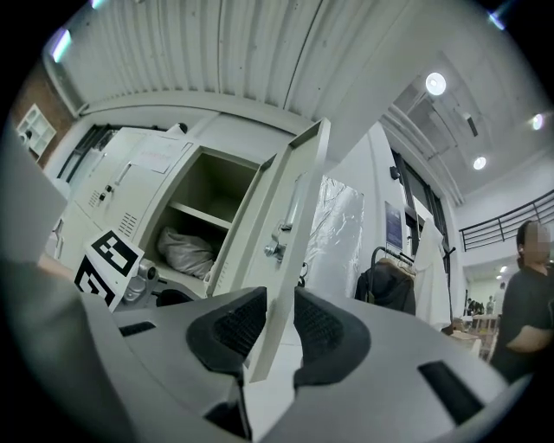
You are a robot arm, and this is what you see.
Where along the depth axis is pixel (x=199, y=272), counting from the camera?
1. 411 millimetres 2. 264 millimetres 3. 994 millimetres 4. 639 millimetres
1. 411 millimetres
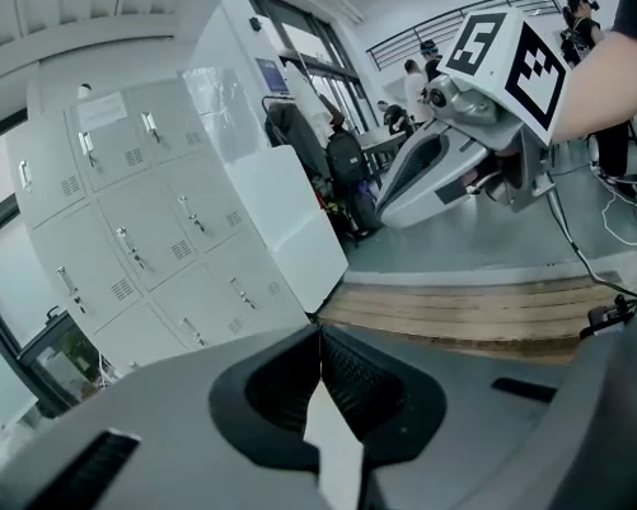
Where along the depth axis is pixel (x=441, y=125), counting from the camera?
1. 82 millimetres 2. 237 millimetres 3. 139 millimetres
3. 139 millimetres
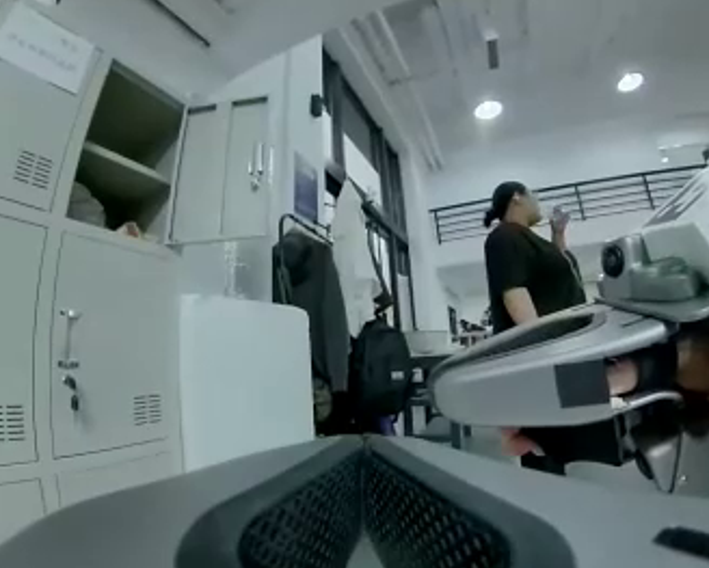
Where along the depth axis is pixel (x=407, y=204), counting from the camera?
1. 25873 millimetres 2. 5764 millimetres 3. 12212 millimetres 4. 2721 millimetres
2. 5764 millimetres
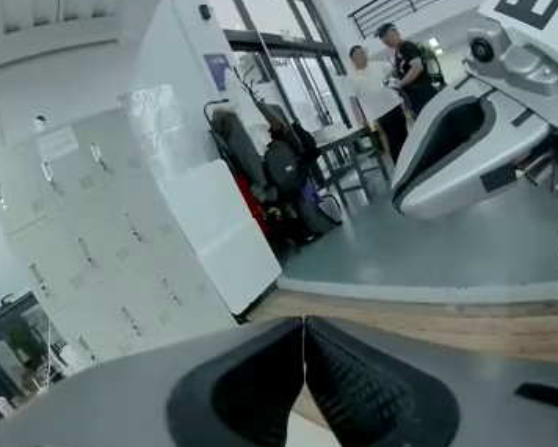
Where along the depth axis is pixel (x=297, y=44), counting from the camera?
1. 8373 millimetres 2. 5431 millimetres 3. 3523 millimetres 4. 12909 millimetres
3. 3523 millimetres
